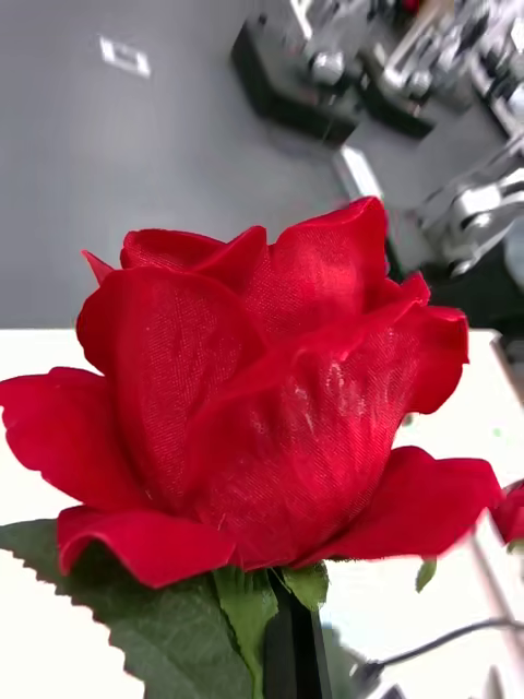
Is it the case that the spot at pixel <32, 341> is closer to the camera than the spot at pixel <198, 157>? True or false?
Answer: true
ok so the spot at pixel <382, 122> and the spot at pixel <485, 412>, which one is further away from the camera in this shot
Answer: The spot at pixel <382, 122> lies farther out.
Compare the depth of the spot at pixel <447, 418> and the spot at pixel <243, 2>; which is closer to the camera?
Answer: The spot at pixel <447, 418> is closer.
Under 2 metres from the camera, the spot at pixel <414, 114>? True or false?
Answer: false
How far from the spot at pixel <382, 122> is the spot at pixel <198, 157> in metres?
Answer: Somewhere around 2.04 metres.
